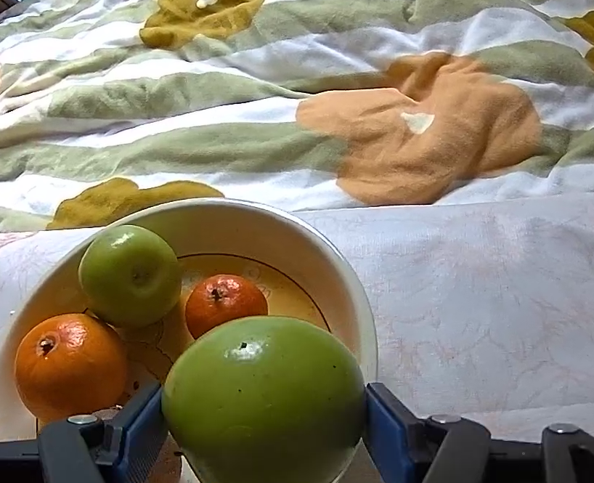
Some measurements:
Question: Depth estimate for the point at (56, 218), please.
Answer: Approximately 0.674 m.

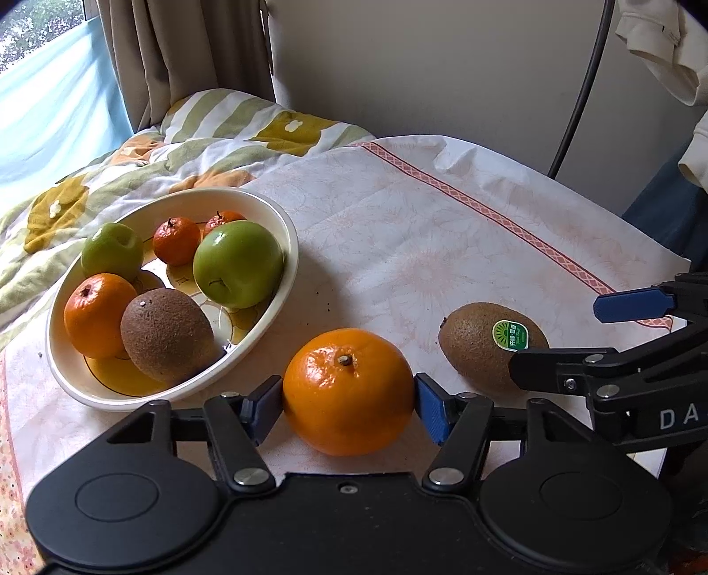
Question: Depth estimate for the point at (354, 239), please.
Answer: Approximately 0.260 m.

